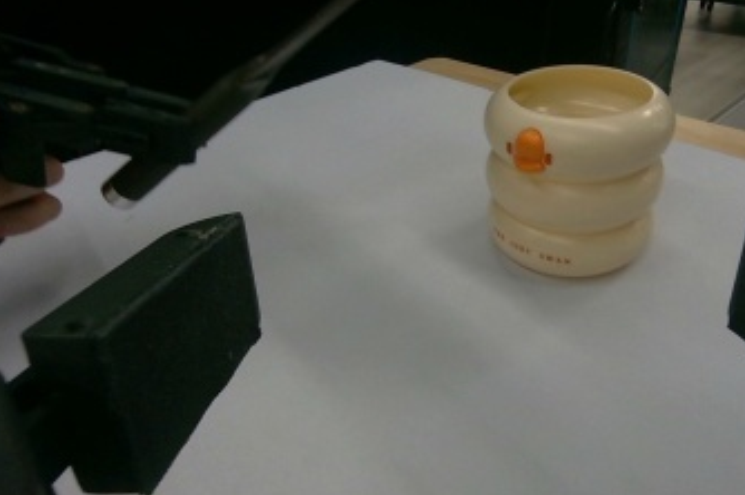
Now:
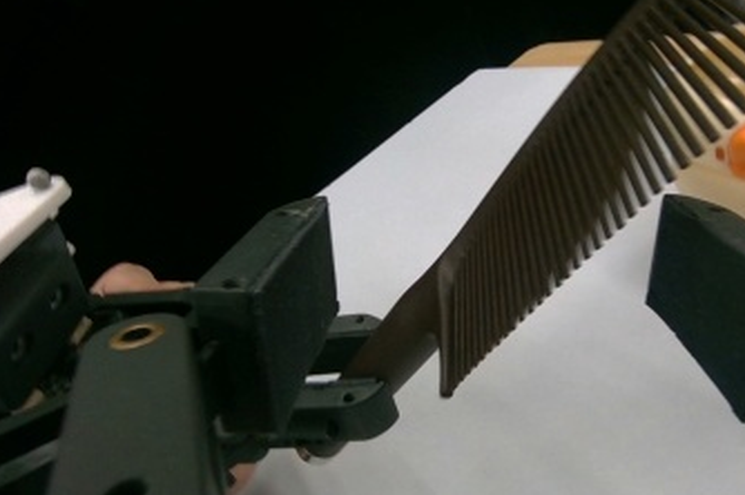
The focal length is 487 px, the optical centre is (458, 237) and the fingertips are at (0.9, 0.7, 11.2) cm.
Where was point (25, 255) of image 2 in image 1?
out of view
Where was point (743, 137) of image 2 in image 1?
[525, 137]
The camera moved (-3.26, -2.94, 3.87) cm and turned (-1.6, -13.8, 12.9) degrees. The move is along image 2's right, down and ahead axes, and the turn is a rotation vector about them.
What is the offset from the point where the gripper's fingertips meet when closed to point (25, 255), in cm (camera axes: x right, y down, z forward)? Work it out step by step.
Same point in image 1: out of view, so can't triangulate
Estimated depth ≈ 15.4 cm
Right of the camera ≈ -13.9 cm
Down from the camera ≈ 0.6 cm
From the fingertips = (right, down, depth) - fingertips = (-13.9, 0.6, 15.4) - (0.9, 0.7, 11.2) = (-14.8, -0.1, 4.2) cm
If I closed now, would that point be between the fingertips? no
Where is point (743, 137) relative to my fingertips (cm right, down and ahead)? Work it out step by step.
Same point in image 1: (525, 137)
Lens distortion: small
With the camera's turn undone = (525, 137) rotated by (1.6, 13.8, -12.9) degrees = (623, 89)
Shift in x = 623 - 743 = -120 px
Pixels from centre = 623 - 458 = 165 px
Depth = (focal length · move right - pixels from centre · move ahead) / shift = (487 · (-3.26) - 165 · 3.87) / (-120) = (-1587.62 - 638.55) / (-120) = -2226.17 / (-120) = 18.6 cm
Right of the camera = (x - centre x) · depth / focal length = (743 - 458) · 18.6 / 487 = 10.9 cm
Down from the camera = (y - centre y) · depth / focal length = (137 - 237) · 18.6 / 487 = -3.8 cm
From the fingertips = (right, down, depth) - fingertips = (10.9, -3.8, 18.6) - (0.9, 0.7, 11.2) = (10.0, -4.5, 7.4) cm
If I closed now, would that point be between the fingertips? no
